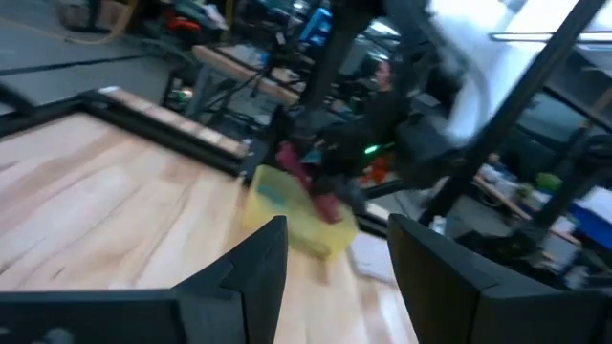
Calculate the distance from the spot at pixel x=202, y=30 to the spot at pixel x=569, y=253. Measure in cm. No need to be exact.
Best guess: 451 cm.
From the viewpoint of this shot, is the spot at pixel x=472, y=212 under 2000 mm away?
No.
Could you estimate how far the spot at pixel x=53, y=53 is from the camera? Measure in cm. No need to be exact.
Its depth is about 251 cm.
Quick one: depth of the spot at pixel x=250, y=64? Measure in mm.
Somewhere near 1809 mm.
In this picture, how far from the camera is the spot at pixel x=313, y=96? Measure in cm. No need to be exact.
56 cm, roughly.
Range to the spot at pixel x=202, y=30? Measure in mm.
It's roughly 3296 mm from the lens.
